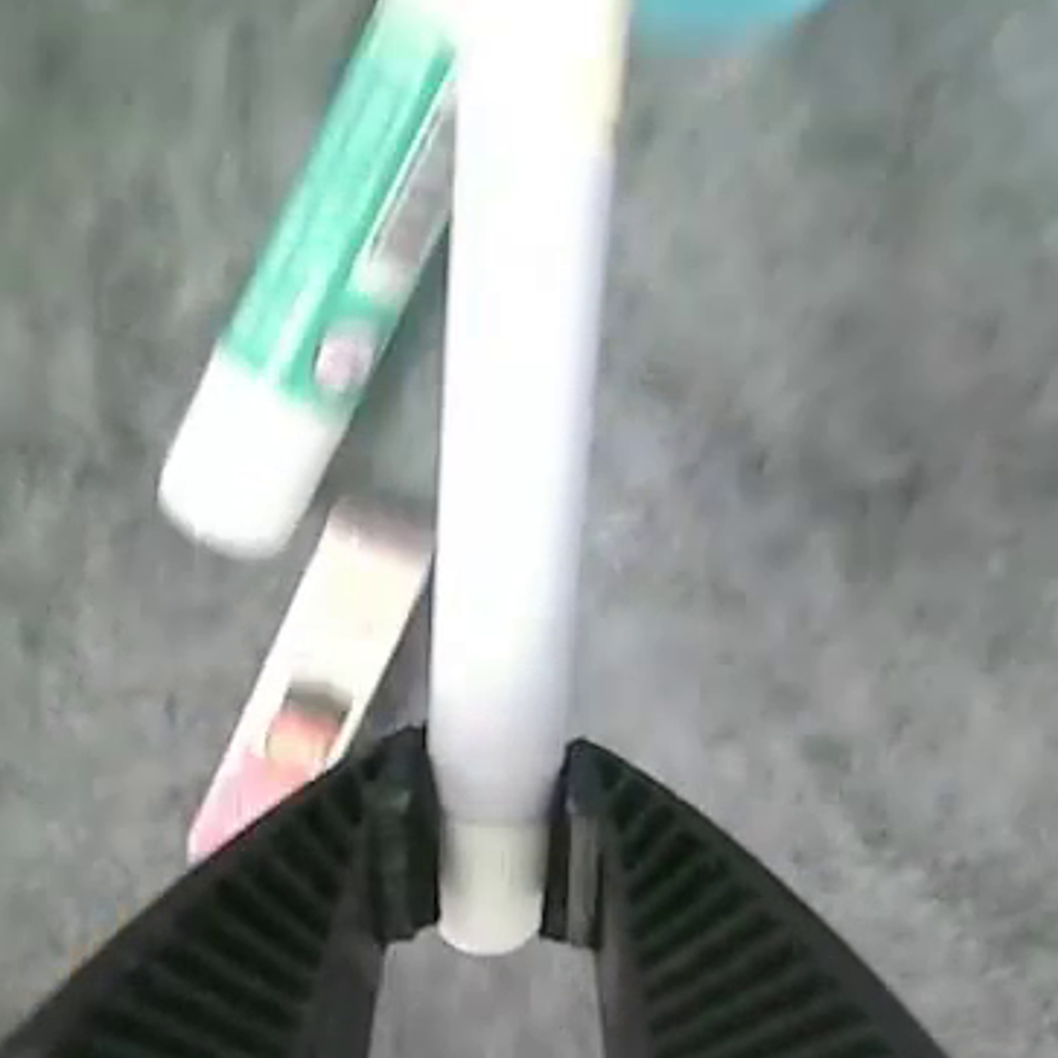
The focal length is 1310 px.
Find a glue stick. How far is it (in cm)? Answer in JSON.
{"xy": [362, 222], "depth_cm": 16.7}
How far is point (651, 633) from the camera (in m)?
0.21
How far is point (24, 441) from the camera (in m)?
0.19
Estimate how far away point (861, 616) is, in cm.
20.5
